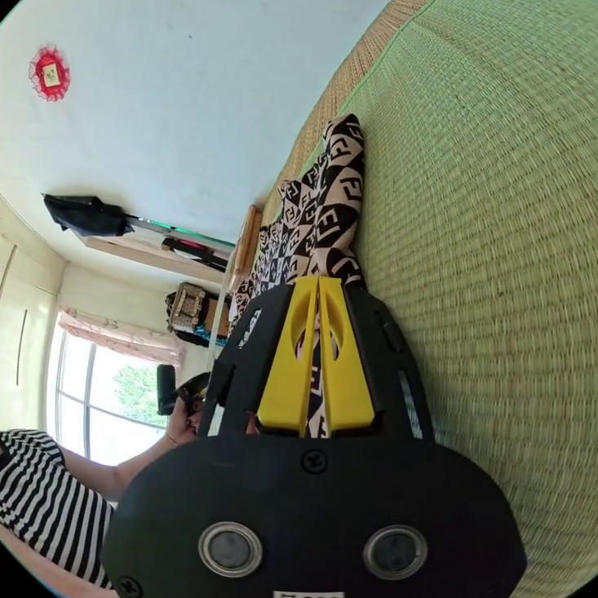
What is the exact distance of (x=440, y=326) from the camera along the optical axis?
8.0cm

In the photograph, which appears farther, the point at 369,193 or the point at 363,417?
the point at 369,193

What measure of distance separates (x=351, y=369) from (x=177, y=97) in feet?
2.479

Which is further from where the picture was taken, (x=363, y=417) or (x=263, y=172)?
(x=263, y=172)

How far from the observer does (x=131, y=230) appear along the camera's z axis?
1.077m

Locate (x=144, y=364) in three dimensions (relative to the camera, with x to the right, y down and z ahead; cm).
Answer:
(-199.7, 85.6, 254.6)

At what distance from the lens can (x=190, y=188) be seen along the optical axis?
814 millimetres

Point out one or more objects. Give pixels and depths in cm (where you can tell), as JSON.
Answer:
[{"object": "mat", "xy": [525, 231]}, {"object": "pants", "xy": [325, 202], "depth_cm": 16.4}]

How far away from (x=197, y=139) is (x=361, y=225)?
702 mm

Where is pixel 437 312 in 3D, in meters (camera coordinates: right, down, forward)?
(0.056, 0.006, 0.083)

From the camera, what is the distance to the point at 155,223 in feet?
3.612

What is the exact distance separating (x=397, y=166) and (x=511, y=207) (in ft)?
0.304

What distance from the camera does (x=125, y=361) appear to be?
8.071 feet

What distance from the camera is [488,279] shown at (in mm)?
63

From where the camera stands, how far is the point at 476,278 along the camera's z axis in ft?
0.221

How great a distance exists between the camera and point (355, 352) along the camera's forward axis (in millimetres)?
79

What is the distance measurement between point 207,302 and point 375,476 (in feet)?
7.957

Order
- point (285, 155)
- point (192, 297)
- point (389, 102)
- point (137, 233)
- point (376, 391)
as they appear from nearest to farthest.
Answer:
point (376, 391)
point (389, 102)
point (285, 155)
point (137, 233)
point (192, 297)
